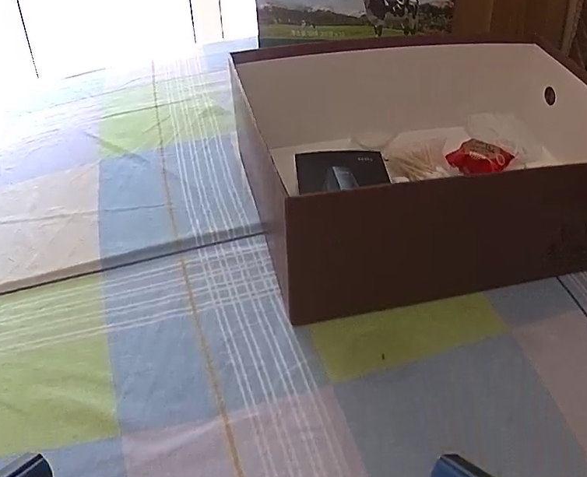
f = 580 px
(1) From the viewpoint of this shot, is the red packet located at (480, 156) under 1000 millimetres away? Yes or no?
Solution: Yes.
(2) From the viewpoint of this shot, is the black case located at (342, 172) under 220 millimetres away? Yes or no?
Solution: No.
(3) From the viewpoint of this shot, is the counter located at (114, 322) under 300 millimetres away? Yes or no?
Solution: No.
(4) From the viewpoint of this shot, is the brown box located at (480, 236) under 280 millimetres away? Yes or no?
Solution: No.
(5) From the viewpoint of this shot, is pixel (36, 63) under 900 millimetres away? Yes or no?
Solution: No.
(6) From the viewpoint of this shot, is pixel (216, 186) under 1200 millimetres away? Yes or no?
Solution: Yes.
